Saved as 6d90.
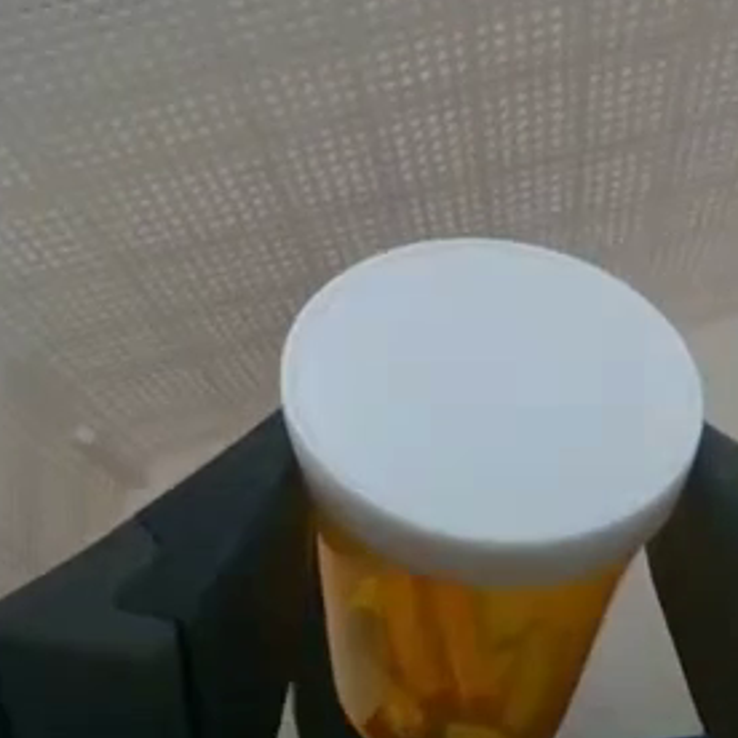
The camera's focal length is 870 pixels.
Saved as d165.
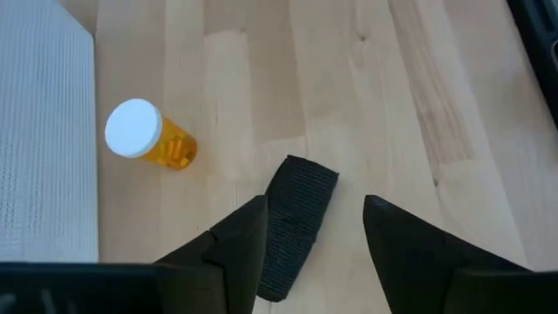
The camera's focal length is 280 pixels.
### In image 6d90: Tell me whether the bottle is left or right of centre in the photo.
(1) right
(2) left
1

